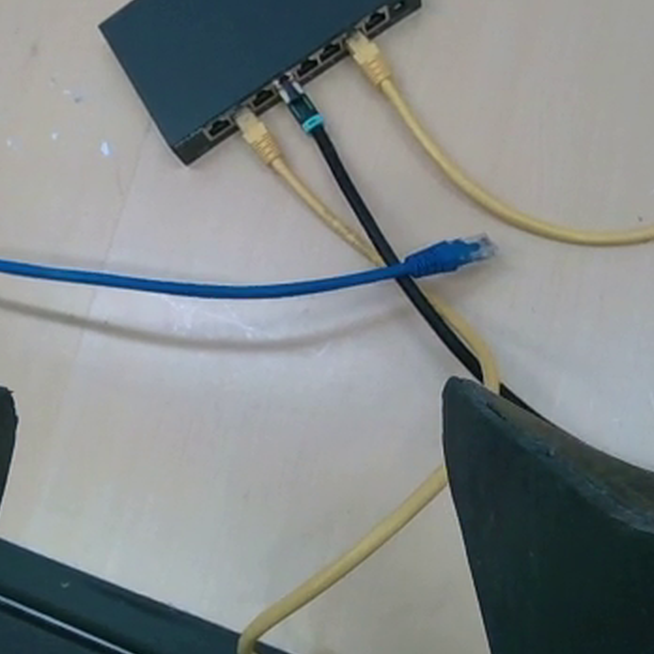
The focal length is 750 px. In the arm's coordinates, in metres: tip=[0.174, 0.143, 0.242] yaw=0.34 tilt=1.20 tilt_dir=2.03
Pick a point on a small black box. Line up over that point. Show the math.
Small black box: pixel (262, 8)
Going straight down, the gripper lands at: (383, 481)
Gap right in the image ≈ -0.044 m
Gap up in the image ≈ 0.249 m
Image right, in the arm's axes = (cos(yaw), sin(yaw)) = (cos(0.34), sin(0.34)) = (0.943, 0.333)
Image up, in the arm's axes = (-sin(yaw), cos(yaw)) = (-0.333, 0.943)
Move = gap right × image right + gap up × image up = -0.044 × (0.943, 0.333) + 0.249 × (-0.333, 0.943) = (-0.124, 0.220) m
New position = tip + move = (0.174, 0.143) + (-0.124, 0.220) = (0.050, 0.363) m
Distance to move = √((-0.124)² + 0.220²) = 0.253 m
Lined up before moving (within 0.02 m)? 0.253 ≥ 0.02, so no
